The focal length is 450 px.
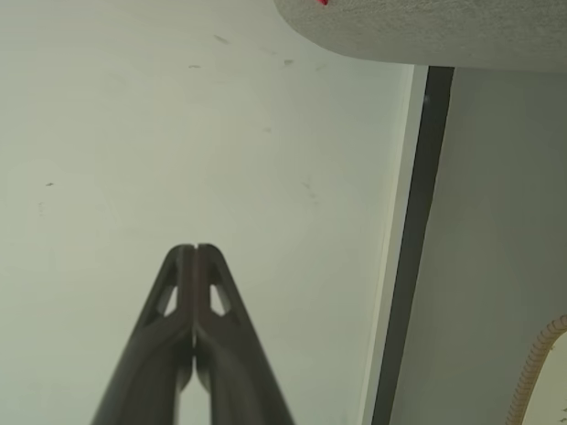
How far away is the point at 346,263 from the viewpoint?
0.751 m

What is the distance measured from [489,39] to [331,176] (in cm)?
44.5

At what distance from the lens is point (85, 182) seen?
0.598 m

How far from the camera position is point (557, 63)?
0.241m

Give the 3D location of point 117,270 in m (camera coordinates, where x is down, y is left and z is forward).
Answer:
(0.089, 0.257, 0.655)

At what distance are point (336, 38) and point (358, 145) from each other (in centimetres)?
29.8

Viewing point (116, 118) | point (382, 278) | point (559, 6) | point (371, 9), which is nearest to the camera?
point (559, 6)

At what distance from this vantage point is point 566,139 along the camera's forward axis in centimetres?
53.5

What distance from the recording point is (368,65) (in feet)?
2.111

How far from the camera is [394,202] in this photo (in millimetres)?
727

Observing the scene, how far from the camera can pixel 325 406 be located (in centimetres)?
85.6

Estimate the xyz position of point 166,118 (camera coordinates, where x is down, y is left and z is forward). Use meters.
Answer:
(-0.130, 0.159, 0.597)

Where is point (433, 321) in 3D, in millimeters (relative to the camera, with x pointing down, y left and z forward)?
(183, -248, 767)

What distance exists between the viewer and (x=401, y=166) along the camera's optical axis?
70.7 centimetres

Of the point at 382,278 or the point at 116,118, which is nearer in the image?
the point at 116,118

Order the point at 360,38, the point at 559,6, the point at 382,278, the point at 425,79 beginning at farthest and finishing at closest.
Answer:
the point at 382,278 → the point at 425,79 → the point at 360,38 → the point at 559,6

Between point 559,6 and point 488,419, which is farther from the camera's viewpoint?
point 488,419

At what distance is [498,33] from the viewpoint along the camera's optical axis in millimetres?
233

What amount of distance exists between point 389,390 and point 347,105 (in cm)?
55.0

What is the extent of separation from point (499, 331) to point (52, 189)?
65.2cm

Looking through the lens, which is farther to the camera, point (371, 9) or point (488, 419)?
point (488, 419)

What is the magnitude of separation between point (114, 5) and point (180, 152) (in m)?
0.200

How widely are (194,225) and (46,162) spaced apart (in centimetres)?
22.9
